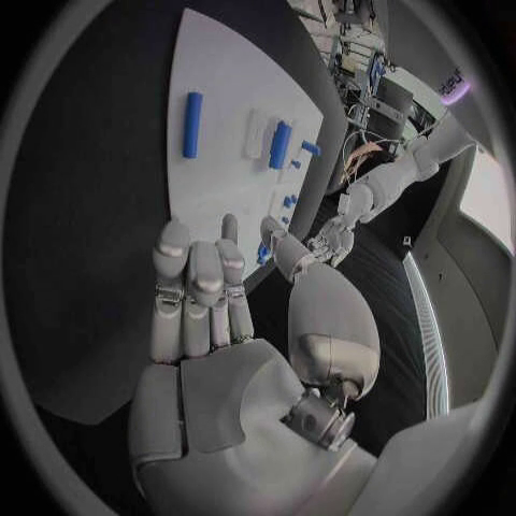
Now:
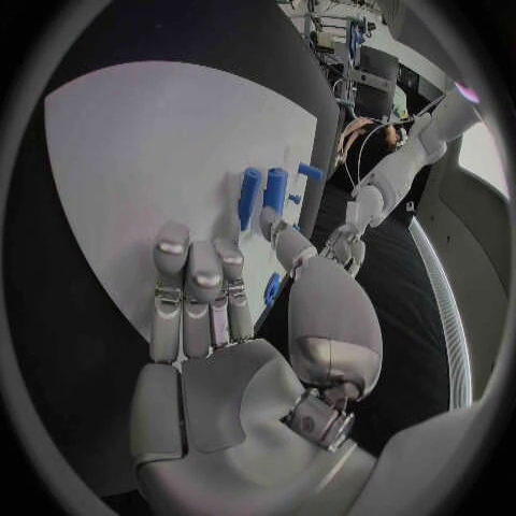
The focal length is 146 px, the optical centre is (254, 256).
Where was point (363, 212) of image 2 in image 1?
[354, 206]
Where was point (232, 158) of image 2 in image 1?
[255, 102]
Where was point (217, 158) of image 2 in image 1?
[247, 96]
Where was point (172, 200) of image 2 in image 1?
[218, 101]
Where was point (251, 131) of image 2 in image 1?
[269, 93]
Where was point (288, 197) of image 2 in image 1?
[290, 161]
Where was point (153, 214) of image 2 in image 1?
[206, 100]
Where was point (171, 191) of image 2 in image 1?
[219, 96]
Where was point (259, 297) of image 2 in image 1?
[253, 248]
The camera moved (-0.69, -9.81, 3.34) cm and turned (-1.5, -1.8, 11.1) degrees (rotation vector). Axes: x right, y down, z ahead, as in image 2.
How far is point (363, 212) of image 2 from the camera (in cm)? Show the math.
In image 1: (354, 206)
Lens distortion: too large to triangulate
Depth by eye ≈ 33.3 cm
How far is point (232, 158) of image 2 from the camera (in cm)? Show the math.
In image 1: (255, 102)
Lens distortion: too large to triangulate
Depth by eye ≈ 11.5 cm
